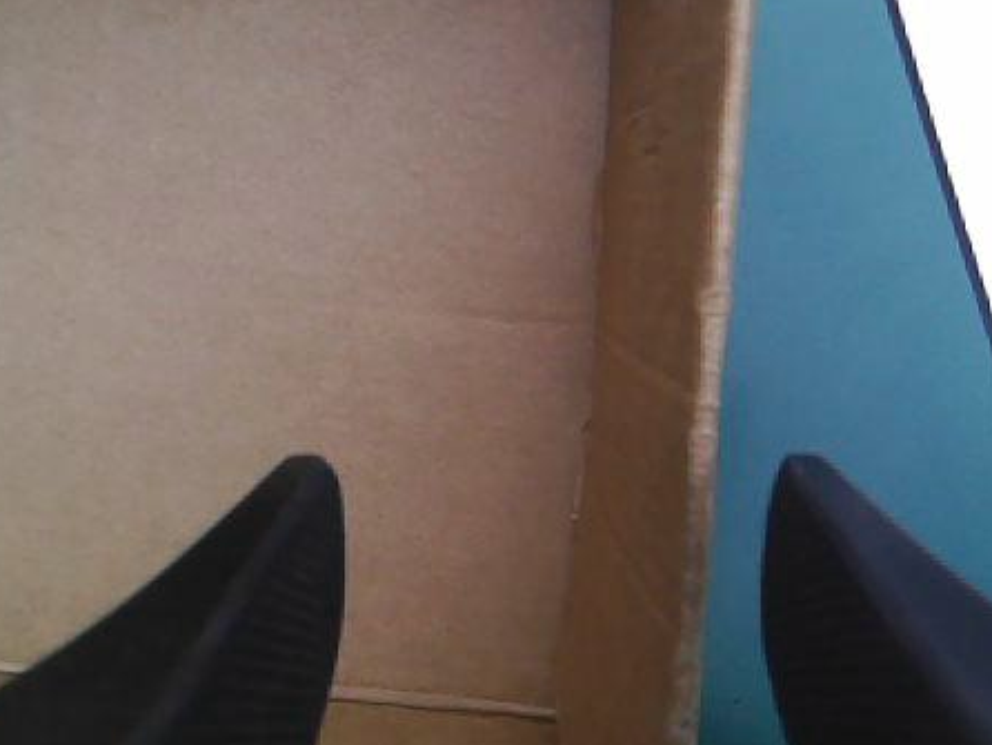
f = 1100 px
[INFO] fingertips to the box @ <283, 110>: 0.141 m
